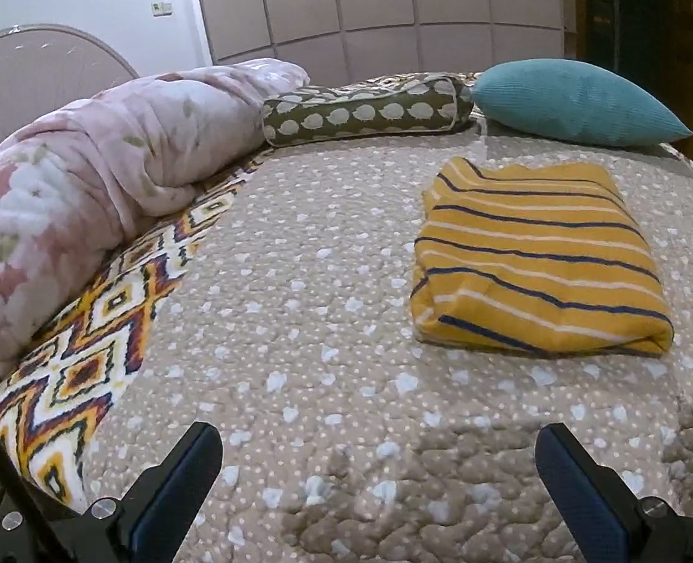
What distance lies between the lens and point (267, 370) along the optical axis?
284 mm

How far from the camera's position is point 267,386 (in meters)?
0.269

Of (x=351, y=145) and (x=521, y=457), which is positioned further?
(x=351, y=145)

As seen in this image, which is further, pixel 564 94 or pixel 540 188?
pixel 564 94

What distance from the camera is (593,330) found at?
21.4 centimetres

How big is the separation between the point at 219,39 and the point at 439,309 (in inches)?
99.51

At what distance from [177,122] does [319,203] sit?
304mm

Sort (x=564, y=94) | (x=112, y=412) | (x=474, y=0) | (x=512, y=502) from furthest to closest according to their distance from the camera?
(x=474, y=0)
(x=564, y=94)
(x=112, y=412)
(x=512, y=502)

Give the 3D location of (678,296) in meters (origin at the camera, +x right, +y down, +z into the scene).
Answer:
(0.307, 0.006, 0.255)

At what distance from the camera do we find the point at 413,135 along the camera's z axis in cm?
69.6

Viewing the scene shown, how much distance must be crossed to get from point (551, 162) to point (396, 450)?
0.513 m

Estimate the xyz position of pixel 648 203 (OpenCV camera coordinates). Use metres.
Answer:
(0.406, -0.119, 0.391)

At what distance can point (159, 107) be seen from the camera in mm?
533

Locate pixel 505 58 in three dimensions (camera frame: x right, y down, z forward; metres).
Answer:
(0.888, -1.337, 1.816)

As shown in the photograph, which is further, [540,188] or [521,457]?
[540,188]

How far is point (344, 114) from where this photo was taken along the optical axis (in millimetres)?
685

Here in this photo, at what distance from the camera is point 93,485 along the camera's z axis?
0.207 meters

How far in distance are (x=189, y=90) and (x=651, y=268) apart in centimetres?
72.9

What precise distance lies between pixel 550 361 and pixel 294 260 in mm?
270

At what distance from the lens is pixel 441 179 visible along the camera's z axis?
385 mm

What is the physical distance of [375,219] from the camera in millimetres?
447

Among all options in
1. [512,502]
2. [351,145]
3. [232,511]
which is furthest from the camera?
[351,145]

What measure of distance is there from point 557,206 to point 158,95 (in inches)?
24.40
